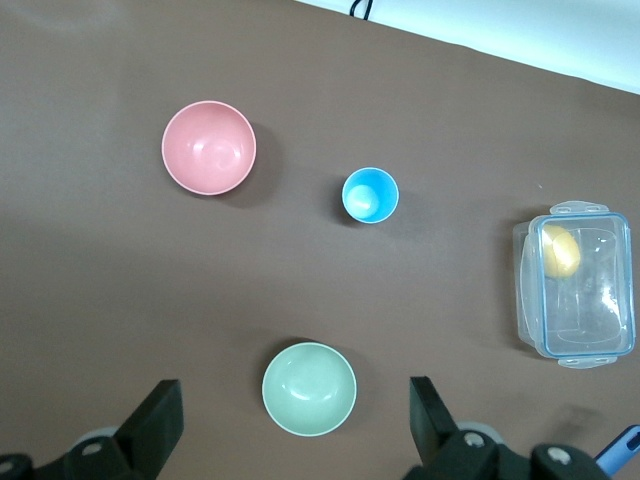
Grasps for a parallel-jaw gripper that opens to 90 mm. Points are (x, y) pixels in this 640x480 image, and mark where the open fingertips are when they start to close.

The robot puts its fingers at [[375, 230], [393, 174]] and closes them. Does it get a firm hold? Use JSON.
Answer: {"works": true}

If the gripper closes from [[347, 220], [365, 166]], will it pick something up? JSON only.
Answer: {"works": true}

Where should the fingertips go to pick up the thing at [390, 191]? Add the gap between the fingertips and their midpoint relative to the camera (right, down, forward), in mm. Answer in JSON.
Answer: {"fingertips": [[336, 184], [395, 177]], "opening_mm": 89, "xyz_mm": [65, -91, 580]}

